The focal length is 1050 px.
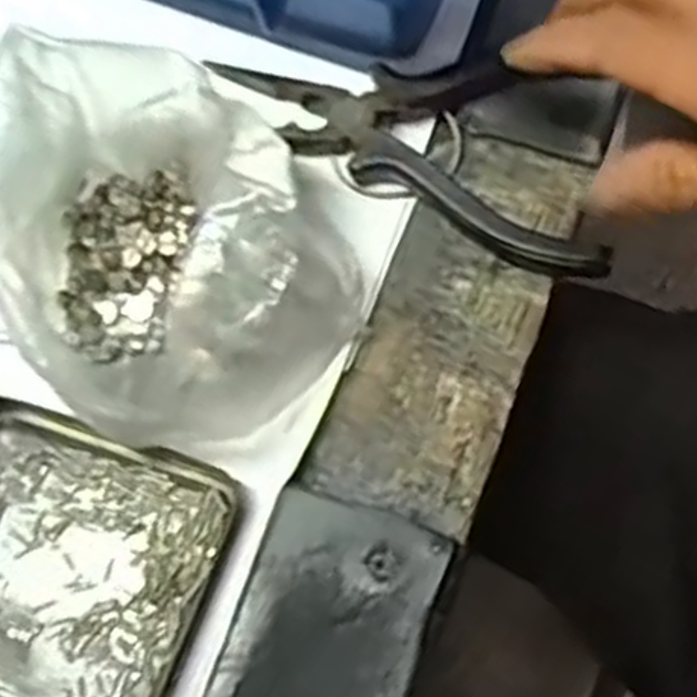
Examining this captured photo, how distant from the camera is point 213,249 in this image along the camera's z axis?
0.343 metres

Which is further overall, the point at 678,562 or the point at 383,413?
the point at 678,562

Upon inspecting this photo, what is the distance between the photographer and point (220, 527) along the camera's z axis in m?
0.327

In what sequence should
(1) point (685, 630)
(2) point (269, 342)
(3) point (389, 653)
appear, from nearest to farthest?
(3) point (389, 653)
(2) point (269, 342)
(1) point (685, 630)

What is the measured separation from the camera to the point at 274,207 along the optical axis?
34.2cm

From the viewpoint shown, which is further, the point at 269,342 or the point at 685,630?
the point at 685,630

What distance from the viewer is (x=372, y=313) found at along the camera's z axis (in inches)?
13.93

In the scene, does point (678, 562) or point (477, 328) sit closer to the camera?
point (477, 328)

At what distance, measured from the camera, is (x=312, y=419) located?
0.338 m

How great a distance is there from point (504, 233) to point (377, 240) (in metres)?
0.044

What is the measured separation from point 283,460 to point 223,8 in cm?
18.1

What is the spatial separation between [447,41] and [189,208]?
115mm

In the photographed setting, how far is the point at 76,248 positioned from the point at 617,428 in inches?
8.37

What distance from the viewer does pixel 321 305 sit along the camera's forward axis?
13.51 inches

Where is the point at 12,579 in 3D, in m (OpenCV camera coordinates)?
(-0.105, 0.072, 0.331)

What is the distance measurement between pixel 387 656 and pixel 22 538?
0.406 feet

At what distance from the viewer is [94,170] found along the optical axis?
37.0 cm

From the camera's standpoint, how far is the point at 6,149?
0.318 m

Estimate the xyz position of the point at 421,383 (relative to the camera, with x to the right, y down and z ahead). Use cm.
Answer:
(2.4, 1.2, 34.4)

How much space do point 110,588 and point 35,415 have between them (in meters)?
0.062

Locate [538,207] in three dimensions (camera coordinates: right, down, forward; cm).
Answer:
(6.6, -4.9, 36.4)

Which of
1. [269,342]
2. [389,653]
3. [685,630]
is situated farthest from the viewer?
[685,630]

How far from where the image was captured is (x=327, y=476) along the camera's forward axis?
335 millimetres
